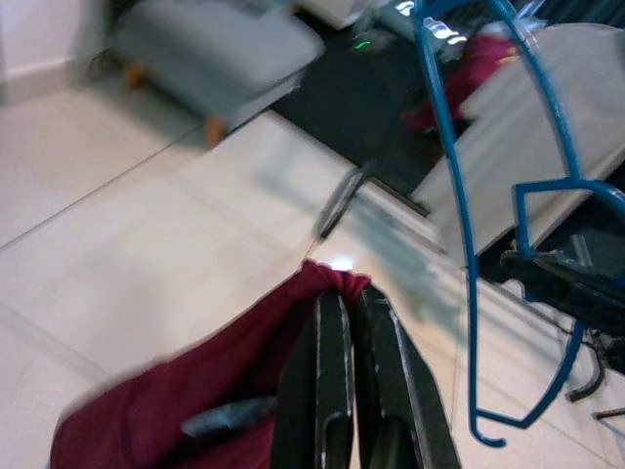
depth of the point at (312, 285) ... 104 mm
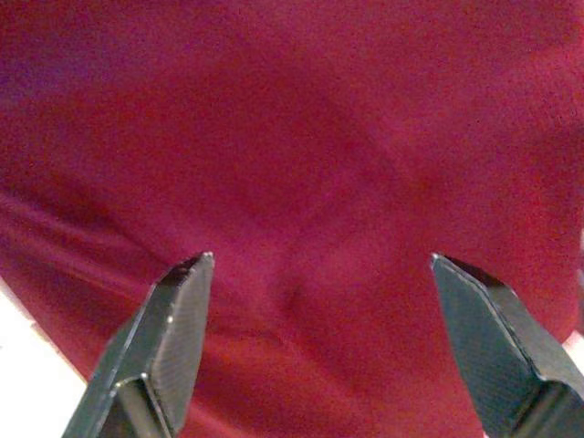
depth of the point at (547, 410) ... 66 mm
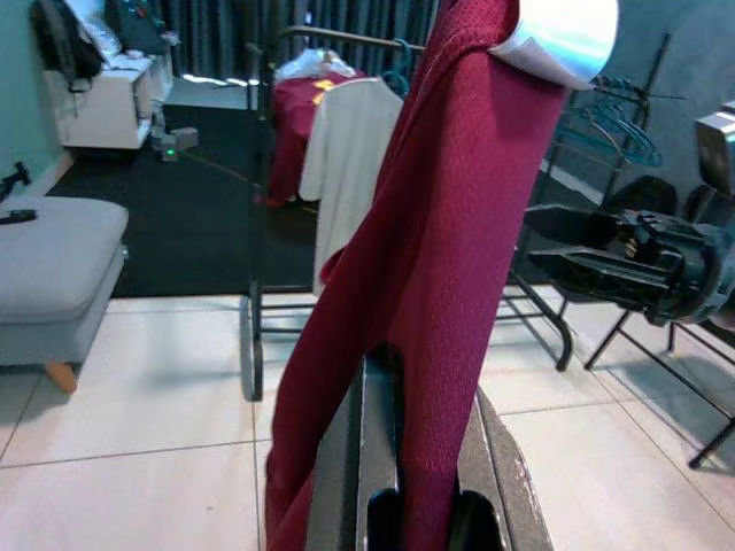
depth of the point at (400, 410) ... 72 mm
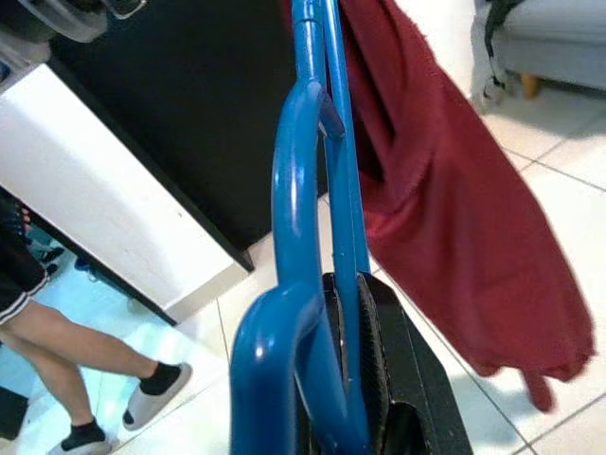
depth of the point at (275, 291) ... 61 mm
